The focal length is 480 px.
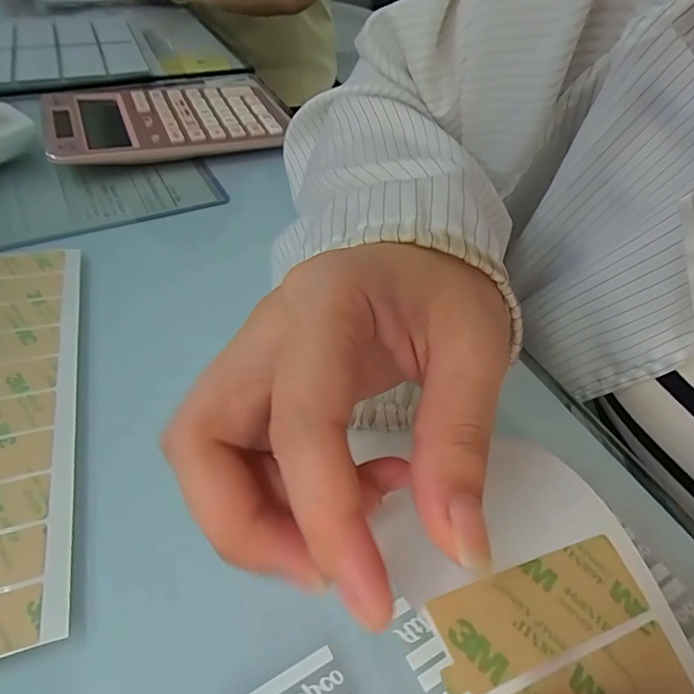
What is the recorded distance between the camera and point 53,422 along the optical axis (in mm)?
208

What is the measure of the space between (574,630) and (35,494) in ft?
0.616

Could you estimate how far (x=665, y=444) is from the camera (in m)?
0.230

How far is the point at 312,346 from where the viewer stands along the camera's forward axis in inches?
4.62

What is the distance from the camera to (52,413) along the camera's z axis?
21.1 cm

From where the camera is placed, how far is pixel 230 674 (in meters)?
0.153

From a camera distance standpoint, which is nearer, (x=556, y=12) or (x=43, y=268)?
(x=556, y=12)

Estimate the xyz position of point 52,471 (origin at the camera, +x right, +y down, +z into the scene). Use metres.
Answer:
(-0.118, 0.050, 0.193)

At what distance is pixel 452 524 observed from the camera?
10.7cm

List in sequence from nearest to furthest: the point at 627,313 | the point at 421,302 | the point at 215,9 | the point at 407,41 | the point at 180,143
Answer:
the point at 421,302 < the point at 627,313 < the point at 407,41 < the point at 180,143 < the point at 215,9

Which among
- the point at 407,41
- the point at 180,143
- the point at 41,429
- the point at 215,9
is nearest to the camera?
the point at 41,429

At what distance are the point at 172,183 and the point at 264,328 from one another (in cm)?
26.1

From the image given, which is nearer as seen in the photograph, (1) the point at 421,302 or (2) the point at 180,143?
(1) the point at 421,302

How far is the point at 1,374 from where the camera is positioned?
0.728ft

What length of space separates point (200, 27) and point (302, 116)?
0.499 meters

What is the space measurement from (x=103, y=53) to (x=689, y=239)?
562 millimetres

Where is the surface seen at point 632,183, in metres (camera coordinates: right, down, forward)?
(0.129, -0.074, 0.219)

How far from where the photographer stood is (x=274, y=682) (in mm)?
152

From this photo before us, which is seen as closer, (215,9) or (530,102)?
(530,102)

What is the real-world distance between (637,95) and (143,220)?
0.924ft

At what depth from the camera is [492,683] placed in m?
0.096

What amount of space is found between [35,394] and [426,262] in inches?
7.25

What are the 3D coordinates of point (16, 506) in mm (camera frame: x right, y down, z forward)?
(-124, 60, 182)
